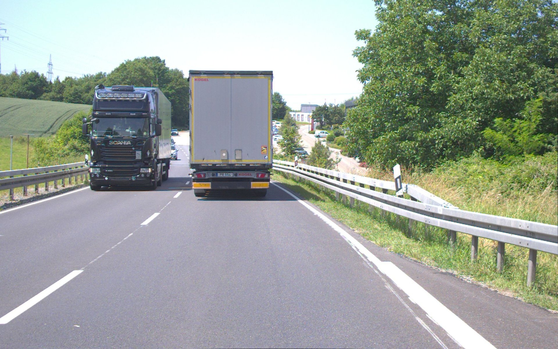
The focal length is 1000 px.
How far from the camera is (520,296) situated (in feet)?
35.8

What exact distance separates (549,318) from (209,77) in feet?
69.8

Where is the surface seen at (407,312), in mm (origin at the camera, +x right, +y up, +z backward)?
(1293, -1392, -9881)

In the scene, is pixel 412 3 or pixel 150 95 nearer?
pixel 150 95

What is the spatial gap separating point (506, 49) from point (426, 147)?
20.0ft

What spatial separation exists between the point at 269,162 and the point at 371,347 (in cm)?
2191

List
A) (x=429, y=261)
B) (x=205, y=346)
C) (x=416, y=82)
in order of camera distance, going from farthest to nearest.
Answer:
1. (x=416, y=82)
2. (x=429, y=261)
3. (x=205, y=346)

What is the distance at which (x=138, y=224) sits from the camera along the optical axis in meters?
21.1

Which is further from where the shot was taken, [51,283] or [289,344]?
[51,283]

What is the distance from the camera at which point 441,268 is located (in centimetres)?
1356

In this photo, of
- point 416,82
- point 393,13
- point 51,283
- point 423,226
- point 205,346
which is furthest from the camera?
point 393,13

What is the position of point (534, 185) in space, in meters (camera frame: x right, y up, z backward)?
(7.31, -0.40, -28.36)

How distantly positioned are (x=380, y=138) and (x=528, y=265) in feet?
118

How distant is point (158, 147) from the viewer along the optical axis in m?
38.7

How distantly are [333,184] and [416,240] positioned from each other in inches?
581

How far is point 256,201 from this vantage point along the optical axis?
99.7ft

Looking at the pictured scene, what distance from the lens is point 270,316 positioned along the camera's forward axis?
9645 millimetres

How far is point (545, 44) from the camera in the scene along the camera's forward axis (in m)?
44.1

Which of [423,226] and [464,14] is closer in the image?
[423,226]

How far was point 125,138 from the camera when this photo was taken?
3842 cm

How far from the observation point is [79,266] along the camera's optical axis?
1374cm

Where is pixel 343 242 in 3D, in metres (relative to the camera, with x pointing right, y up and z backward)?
(1.13, -1.22, -17.12)

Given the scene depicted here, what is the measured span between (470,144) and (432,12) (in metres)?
6.63
